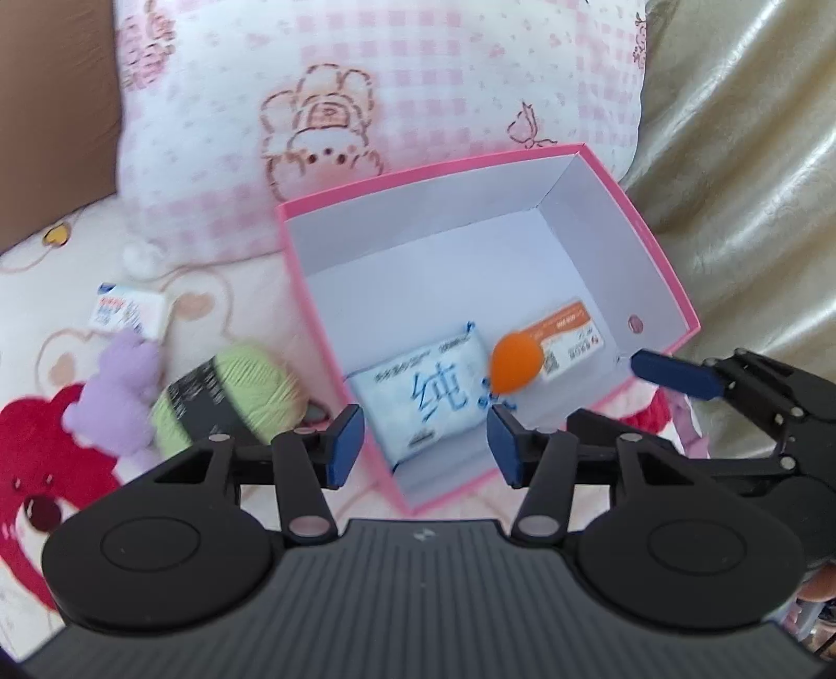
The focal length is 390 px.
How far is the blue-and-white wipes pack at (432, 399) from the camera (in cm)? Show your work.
Real size ≈ 7.4 cm
Opposite edges: (410, 351), (450, 436)
Size in the image = √((450 - 410)² + (436 - 351)²) = 94 px
Distance = focal length × real size / size in the image = 390 × 7.4 / 94 = 30.7 cm
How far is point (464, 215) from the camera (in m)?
0.361
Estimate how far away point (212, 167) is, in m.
0.256
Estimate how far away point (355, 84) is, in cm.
27.4
